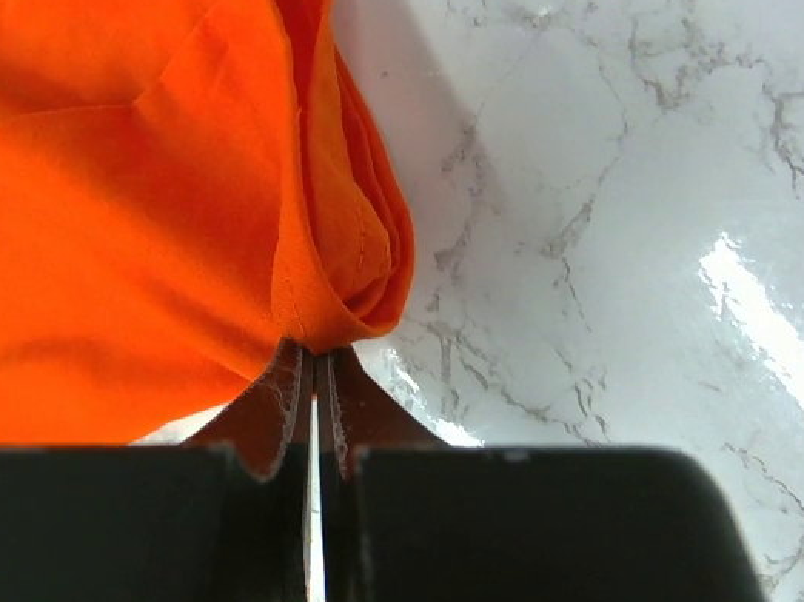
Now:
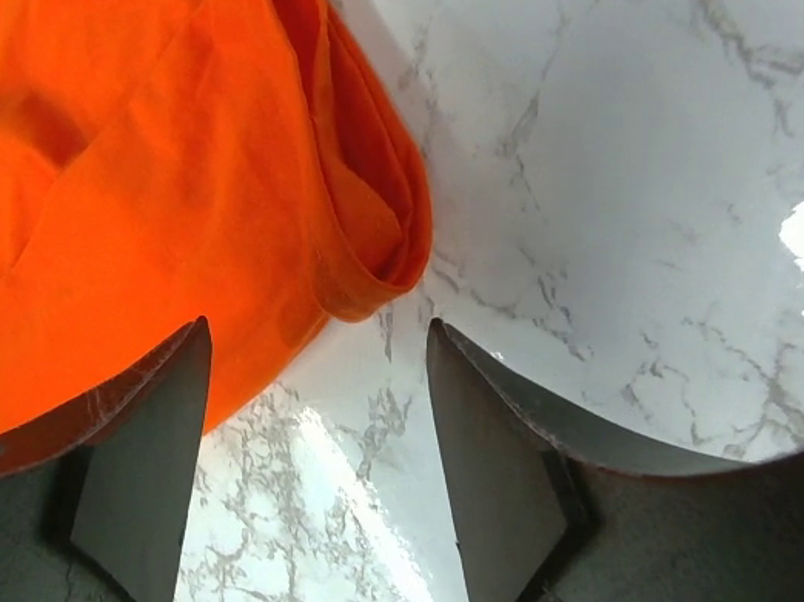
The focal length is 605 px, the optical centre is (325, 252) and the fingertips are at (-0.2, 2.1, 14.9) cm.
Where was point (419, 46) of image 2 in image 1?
[468, 131]
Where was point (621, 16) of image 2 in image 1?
[688, 133]
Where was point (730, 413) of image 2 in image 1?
[765, 543]
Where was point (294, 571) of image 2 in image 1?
out of view
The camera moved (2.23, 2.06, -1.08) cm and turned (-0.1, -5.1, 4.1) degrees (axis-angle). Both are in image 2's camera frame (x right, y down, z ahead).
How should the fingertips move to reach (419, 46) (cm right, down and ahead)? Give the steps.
Match in image 1: (468, 131)
Lens distortion: small
Without the rotation = (468, 131) rotated by (0.1, 5.1, -4.1) degrees = (517, 115)
Shift in x = 517 - 419 = 98 px
Pixels from centre = 517 - 325 = 192 px
Depth = (focal length * move right - pixels from centre * move ahead) / shift = (605 * 2.23 - 192 * (-1.08)) / 98 = (1349.15 - (-207.36)) / 98 = 1556.51 / 98 = 15.9 cm
Right of the camera = (x - centre x) * depth / focal length = (419 - 325) * 15.9 / 605 = 2.5 cm
Down from the camera = (y - centre y) * depth / focal length = (46 - 252) * 15.9 / 605 = -5.4 cm
Offset = (right, down, depth) - fingertips = (2.5, -5.4, 15.9) - (-0.2, 2.1, 14.9) = (2.7, -7.5, 1.0) cm
If I closed now, would that point be between the fingertips? no
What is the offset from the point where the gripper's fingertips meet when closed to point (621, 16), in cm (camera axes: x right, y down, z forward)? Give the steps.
Match in image 1: (688, 133)
Lens distortion: small
Without the rotation = (688, 133) rotated by (0.1, 5.1, -4.1) degrees = (755, 96)
Shift in x = 755 - 621 = 134 px
Pixels from centre = 755 - 325 = 430 px
Depth = (focal length * move right - pixels from centre * move ahead) / shift = (605 * 2.23 - 430 * (-1.08)) / 134 = (1349.15 - (-464.4)) / 134 = 1813.55 / 134 = 13.5 cm
Right of the camera = (x - centre x) * depth / focal length = (621 - 325) * 13.5 / 605 = 6.6 cm
Down from the camera = (y - centre y) * depth / focal length = (16 - 252) * 13.5 / 605 = -5.3 cm
Offset = (right, down, depth) - fingertips = (6.6, -5.3, 13.5) - (-0.2, 2.1, 14.9) = (6.8, -7.4, -1.4) cm
If I closed now, would that point be between the fingertips? no
